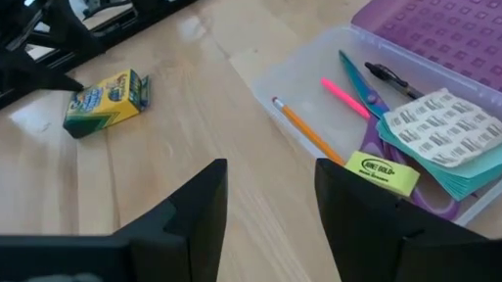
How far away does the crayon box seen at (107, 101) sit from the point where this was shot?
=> 41.4 cm
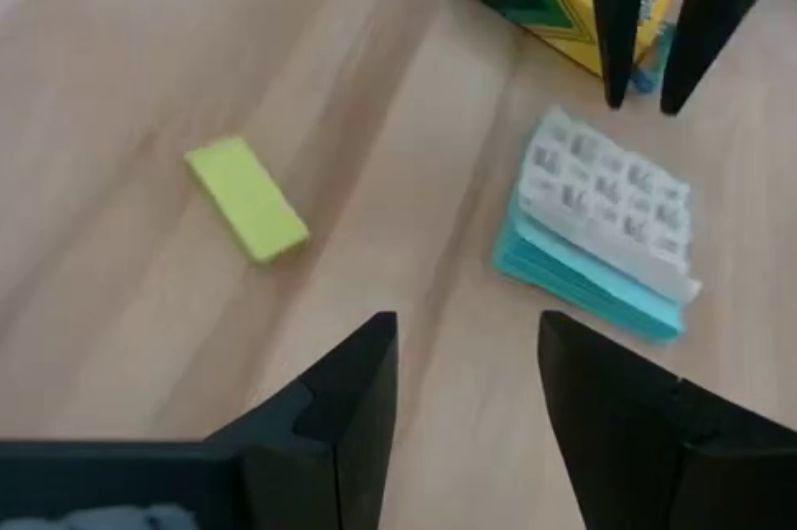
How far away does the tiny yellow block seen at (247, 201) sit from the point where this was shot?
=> 17.7 cm
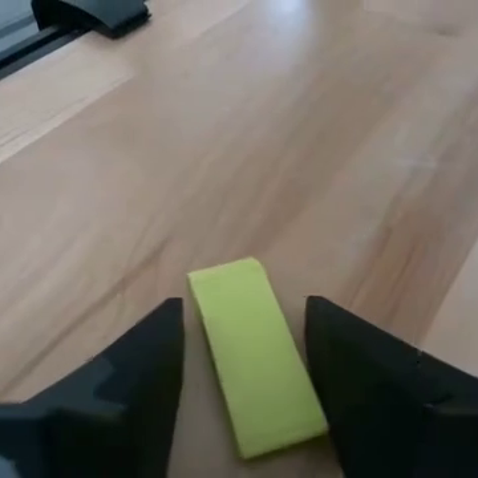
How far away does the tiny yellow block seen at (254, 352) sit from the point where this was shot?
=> 9.3 cm
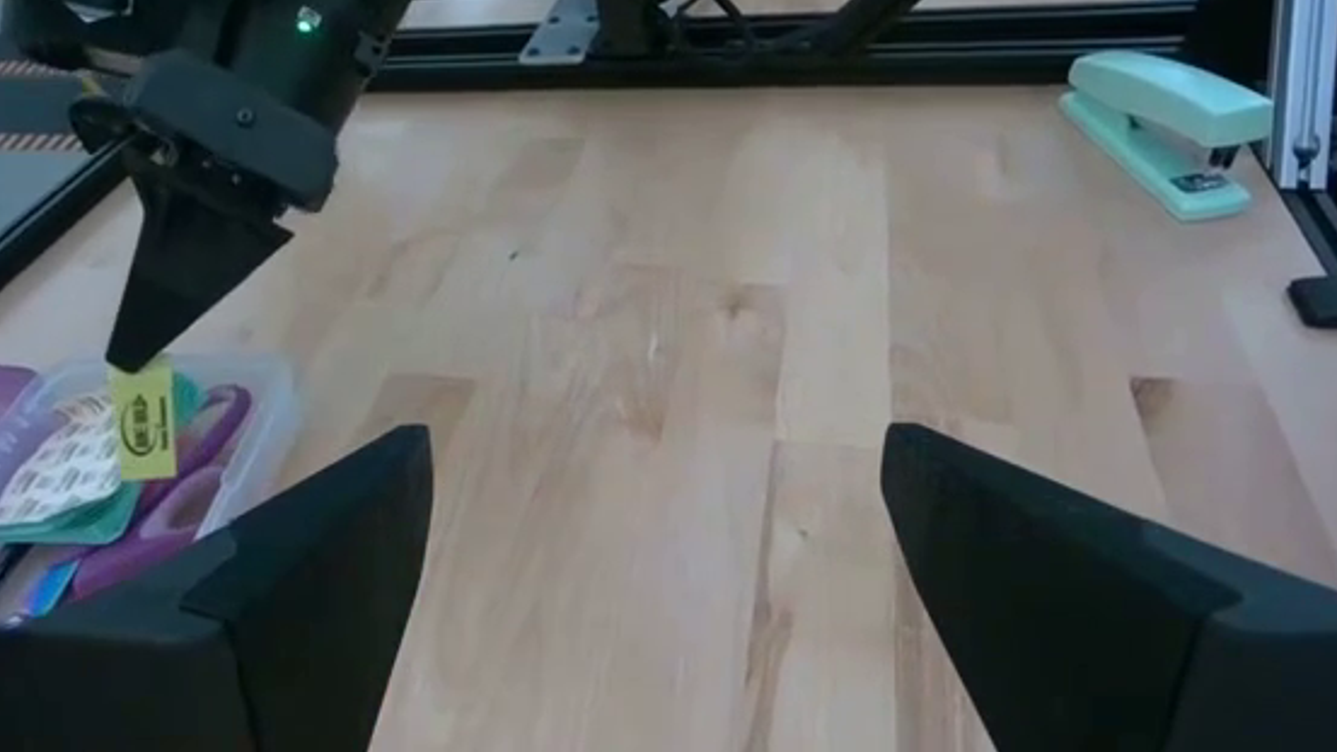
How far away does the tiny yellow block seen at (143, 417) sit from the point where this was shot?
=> 29.7 cm
